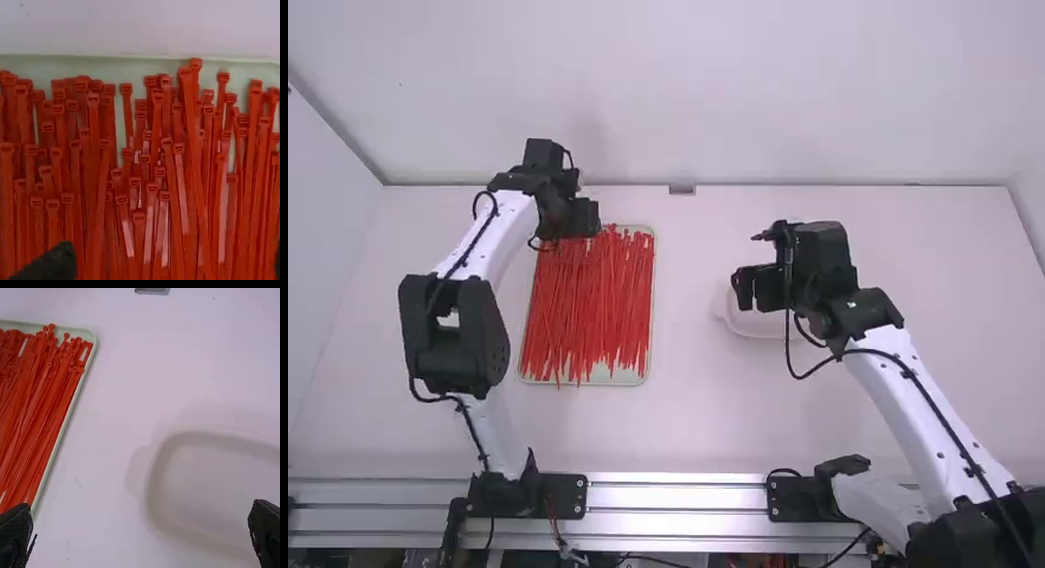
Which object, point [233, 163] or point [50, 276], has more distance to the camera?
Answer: point [233, 163]
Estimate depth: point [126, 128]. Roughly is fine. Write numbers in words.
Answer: twenty-three centimetres
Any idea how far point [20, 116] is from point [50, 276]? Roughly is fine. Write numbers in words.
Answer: seventeen centimetres
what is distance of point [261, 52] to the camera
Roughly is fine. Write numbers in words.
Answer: twenty-four centimetres
